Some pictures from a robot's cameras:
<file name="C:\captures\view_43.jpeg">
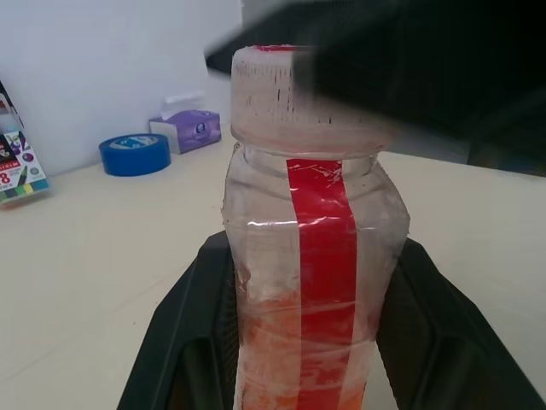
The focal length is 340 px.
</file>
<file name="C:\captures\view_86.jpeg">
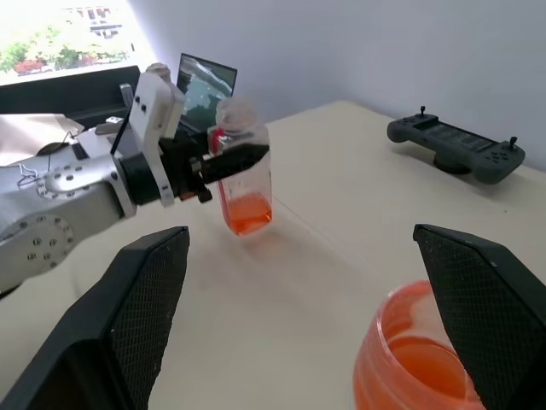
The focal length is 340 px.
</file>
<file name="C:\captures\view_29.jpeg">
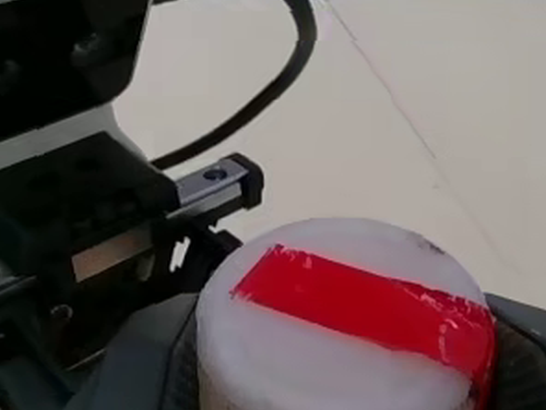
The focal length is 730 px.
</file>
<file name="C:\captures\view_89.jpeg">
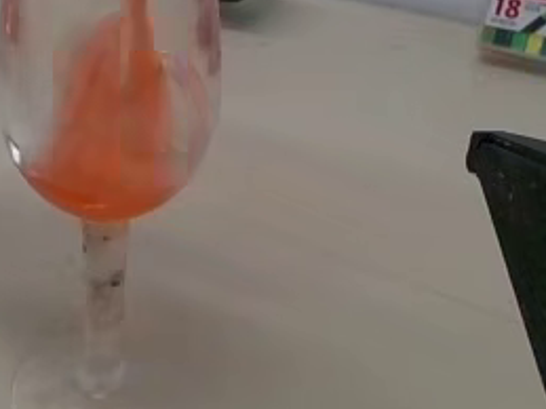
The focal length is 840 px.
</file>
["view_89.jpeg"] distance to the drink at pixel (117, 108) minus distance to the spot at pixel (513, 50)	-0.390 m.
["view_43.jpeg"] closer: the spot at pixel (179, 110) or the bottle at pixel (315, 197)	The bottle at pixel (315, 197).
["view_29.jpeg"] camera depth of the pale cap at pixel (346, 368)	0.083 m.
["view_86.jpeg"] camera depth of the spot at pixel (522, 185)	0.519 m.
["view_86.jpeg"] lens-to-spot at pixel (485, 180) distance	0.480 m.
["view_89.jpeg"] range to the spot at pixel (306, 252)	0.406 m.
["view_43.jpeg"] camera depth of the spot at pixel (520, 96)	0.063 m.
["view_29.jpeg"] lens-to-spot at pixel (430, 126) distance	0.551 m.
